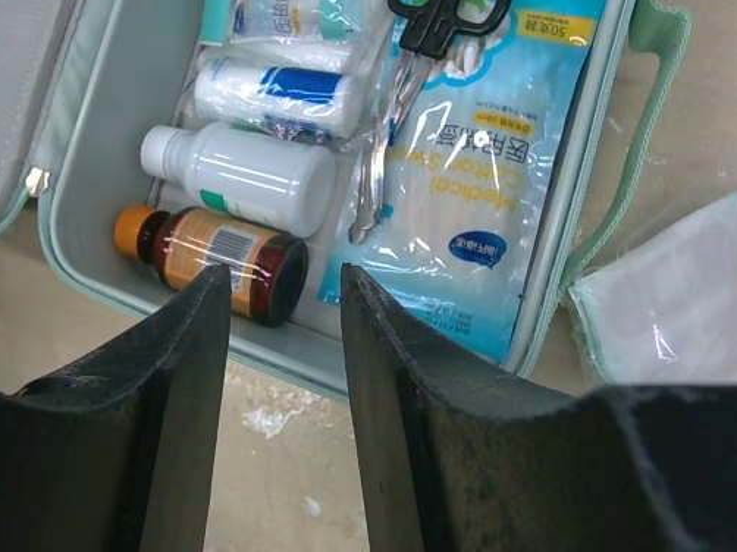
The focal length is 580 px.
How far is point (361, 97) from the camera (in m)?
0.269
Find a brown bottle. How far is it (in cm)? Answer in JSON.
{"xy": [204, 244], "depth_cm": 27.6}
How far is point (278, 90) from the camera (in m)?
0.278
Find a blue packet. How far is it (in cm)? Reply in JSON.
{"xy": [489, 200], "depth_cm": 25.7}
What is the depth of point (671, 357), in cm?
20.6
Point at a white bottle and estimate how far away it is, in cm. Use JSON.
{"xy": [240, 172], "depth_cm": 27.6}
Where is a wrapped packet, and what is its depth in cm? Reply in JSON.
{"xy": [673, 289], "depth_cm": 20.8}
